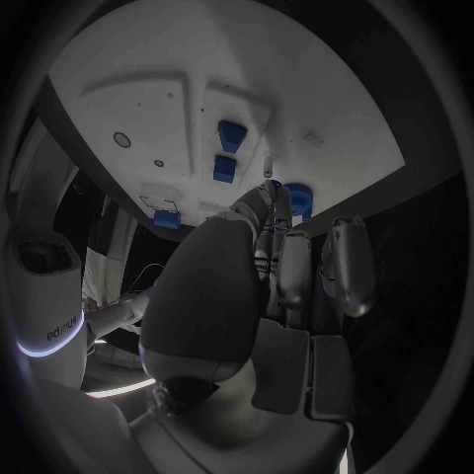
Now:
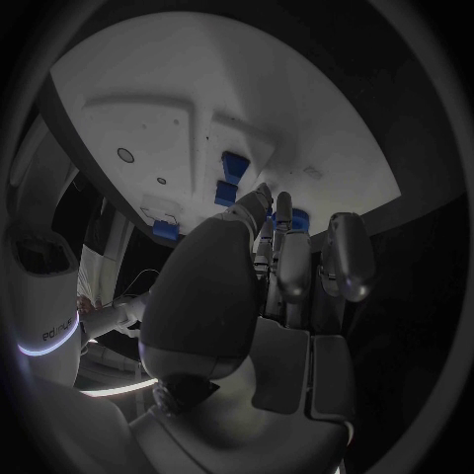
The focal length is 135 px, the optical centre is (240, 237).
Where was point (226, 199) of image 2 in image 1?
[225, 174]
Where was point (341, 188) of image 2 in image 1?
[344, 157]
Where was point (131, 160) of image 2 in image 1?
[128, 144]
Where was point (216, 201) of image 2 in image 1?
[215, 178]
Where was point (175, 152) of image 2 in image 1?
[170, 129]
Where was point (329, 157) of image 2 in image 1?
[329, 121]
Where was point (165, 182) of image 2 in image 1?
[162, 164]
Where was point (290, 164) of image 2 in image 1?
[290, 131]
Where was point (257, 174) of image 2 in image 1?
[255, 143]
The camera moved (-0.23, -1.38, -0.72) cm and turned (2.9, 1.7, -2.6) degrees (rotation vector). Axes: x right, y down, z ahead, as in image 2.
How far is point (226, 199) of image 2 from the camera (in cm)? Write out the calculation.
Same point in image 1: (225, 174)
Lens distortion: too large to triangulate
Depth by eye ≈ 13.9 cm
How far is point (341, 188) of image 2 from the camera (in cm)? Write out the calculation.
Same point in image 1: (344, 157)
Lens distortion: too large to triangulate
Depth by eye ≈ 12.2 cm
